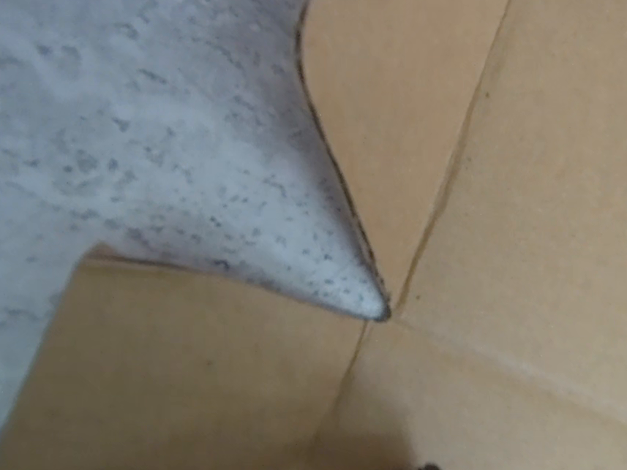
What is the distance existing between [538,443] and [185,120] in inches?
3.81

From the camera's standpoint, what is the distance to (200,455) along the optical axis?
3.59 inches

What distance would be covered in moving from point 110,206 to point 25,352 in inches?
0.95

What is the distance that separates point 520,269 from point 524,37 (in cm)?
4.8

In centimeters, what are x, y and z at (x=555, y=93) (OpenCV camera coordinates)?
(5.5, -3.0, 10.2)

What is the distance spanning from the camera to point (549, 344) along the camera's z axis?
4.12 inches

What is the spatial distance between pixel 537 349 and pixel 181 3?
0.316 feet

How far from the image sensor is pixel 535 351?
0.104 meters

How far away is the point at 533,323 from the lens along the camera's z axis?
104 millimetres

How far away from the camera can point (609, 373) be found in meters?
0.108

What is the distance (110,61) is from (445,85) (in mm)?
60

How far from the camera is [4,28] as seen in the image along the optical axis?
8.6cm

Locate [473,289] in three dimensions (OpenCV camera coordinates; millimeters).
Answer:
(34, 11, 100)

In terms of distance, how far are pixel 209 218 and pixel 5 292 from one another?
0.101 ft

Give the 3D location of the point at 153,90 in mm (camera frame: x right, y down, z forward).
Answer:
(-26, -23, 90)

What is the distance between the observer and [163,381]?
0.089m

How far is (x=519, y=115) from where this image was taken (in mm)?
100

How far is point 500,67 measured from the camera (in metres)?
0.099
